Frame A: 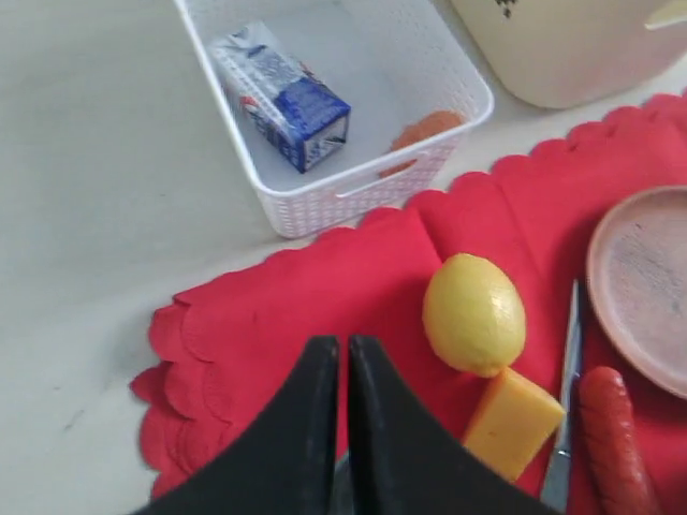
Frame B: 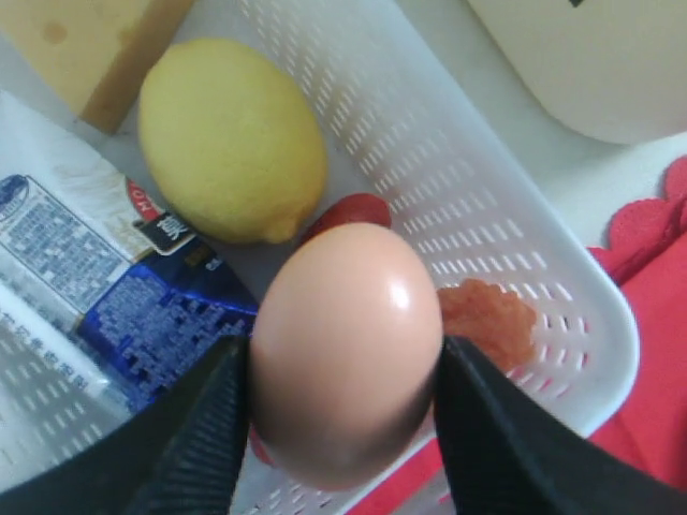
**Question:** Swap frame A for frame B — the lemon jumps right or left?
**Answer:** left

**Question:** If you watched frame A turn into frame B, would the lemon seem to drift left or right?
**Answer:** left

